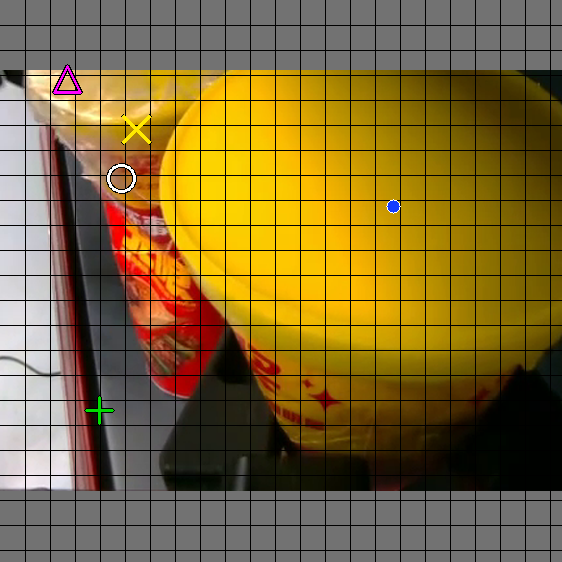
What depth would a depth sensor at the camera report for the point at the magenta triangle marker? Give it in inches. The photo places the point at the magenta triangle marker at a depth of 5.8 in.
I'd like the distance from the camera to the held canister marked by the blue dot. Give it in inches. The z-distance from the camera to the held canister marked by the blue dot is 2.2 in.
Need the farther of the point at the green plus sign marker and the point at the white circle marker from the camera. In this photo, of the point at the green plus sign marker and the point at the white circle marker, the more distant one is the point at the green plus sign marker.
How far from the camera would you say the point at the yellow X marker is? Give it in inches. From where the picture was taken, the point at the yellow X marker is about 5.4 in away.
